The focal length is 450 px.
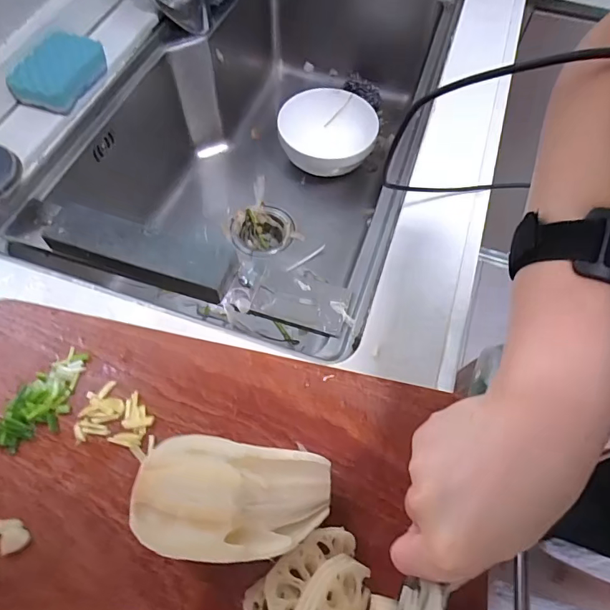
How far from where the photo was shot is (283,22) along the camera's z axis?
0.912 metres

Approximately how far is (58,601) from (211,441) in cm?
13.6

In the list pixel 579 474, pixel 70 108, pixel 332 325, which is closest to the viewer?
pixel 579 474

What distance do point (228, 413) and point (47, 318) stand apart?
7.27 inches

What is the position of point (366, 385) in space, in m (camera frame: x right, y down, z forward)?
(0.051, 0.067, 0.368)

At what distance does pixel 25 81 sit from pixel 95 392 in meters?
0.420

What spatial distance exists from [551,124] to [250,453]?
27.0 cm

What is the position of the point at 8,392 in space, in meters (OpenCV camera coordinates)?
(-0.238, 0.070, 0.358)

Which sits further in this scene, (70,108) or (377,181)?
(377,181)

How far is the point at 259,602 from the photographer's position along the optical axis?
289 millimetres

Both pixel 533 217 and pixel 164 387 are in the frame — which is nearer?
pixel 533 217

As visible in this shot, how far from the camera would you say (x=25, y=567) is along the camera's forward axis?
11.67 inches

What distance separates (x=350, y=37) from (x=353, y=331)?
771 mm

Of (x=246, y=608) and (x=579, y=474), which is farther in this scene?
(x=246, y=608)

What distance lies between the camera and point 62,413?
348mm

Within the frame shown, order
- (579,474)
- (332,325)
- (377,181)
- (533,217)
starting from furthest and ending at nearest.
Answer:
(377,181)
(332,325)
(533,217)
(579,474)

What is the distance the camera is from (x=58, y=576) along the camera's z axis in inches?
11.47

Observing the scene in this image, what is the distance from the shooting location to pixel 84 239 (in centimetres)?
46.5

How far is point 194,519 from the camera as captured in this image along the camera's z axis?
0.273 m

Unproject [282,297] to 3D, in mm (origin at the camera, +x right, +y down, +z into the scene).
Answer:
(-24, -8, 470)

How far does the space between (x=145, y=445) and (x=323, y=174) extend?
600 mm

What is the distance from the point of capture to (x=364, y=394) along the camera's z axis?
36.4cm

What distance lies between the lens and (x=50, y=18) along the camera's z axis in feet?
2.018
